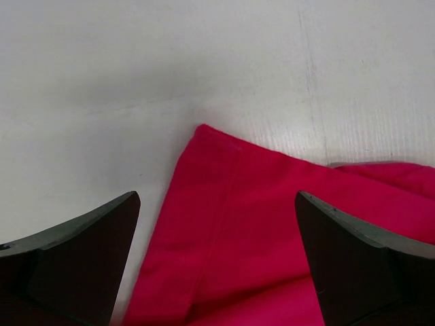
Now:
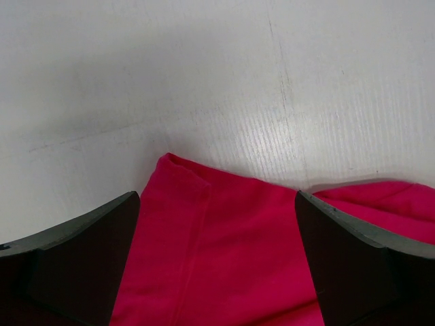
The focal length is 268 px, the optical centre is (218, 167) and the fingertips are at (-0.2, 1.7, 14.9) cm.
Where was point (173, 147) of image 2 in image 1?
[209, 119]
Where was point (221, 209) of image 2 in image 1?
[247, 177]
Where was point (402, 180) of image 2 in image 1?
[414, 163]
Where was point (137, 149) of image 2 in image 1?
[177, 119]
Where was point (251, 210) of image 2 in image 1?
[275, 180]
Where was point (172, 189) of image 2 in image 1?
[205, 156]
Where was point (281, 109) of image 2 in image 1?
[306, 92]
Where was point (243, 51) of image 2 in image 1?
[275, 38]
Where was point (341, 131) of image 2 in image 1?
[359, 115]
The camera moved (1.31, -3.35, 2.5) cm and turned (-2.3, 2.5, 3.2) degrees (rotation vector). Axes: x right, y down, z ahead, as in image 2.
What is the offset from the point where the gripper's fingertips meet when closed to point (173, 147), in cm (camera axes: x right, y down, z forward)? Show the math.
In image 1: (209, 119)
Lens distortion: small
Without the rotation = (209, 119) rotated by (2.3, -2.5, -3.2) degrees = (194, 109)
Disparity in y = 109 - 147 = -38 px
Pixels from centre = 109 - 167 = -58 px
Depth = (focal length * move down - pixels from centre * move ahead) / disparity = (268 * (-3.35) - (-58) * 2.5) / (-38) = (-897.8 - (-145)) / (-38) = -752.8 / (-38) = 19.8 cm
Right of the camera = (x - centre x) * depth / focal length = (173 - 218) * 19.8 / 268 = -3.3 cm
Down from the camera = (y - centre y) * depth / focal length = (147 - 167) * 19.8 / 268 = -1.5 cm
Offset = (right, down, depth) - fingertips = (-3.3, -1.5, 19.8) - (-0.2, 1.7, 14.9) = (-3.1, -3.2, 4.9) cm
Between the fingers? no
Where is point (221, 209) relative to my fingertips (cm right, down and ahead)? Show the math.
In image 1: (247, 177)
Lens distortion: small
Without the rotation = (247, 177) rotated by (2.3, -2.5, -3.2) degrees = (235, 165)
Disparity in y = 165 - 209 = -44 px
Pixels from centre = 165 - 167 = -2 px
Depth = (focal length * move down - pixels from centre * move ahead) / disparity = (268 * (-3.35) - (-2) * 2.5) / (-44) = (-897.8 - (-5)) / (-44) = -892.8 / (-44) = 20.3 cm
Right of the camera = (x - centre x) * depth / focal length = (221 - 218) * 20.3 / 268 = 0.2 cm
Down from the camera = (y - centre y) * depth / focal length = (209 - 167) * 20.3 / 268 = 3.2 cm
Offset = (right, down, depth) - fingertips = (0.2, 3.2, 20.3) - (-0.2, 1.7, 14.9) = (0.4, 1.5, 5.4) cm
Between the fingers? no
